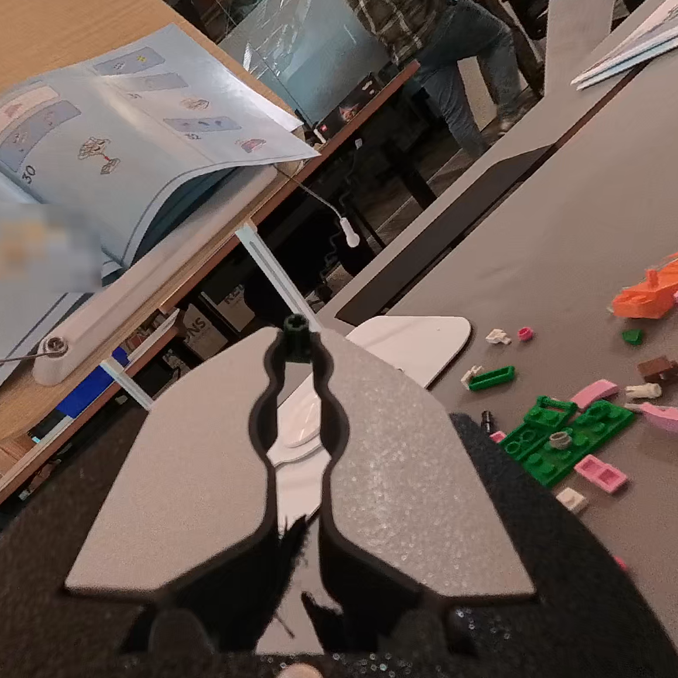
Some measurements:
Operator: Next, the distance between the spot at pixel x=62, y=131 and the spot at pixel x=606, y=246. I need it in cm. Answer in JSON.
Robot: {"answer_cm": 31.9}
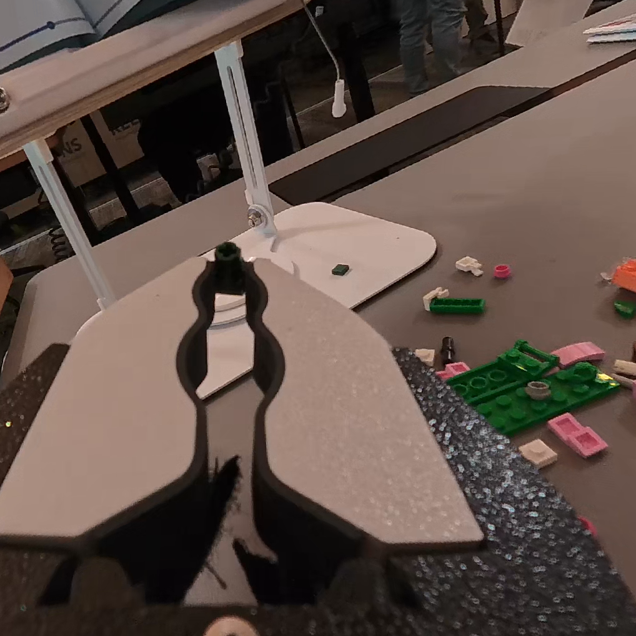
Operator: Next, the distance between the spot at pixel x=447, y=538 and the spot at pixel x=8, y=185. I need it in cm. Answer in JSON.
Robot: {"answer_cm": 170.1}
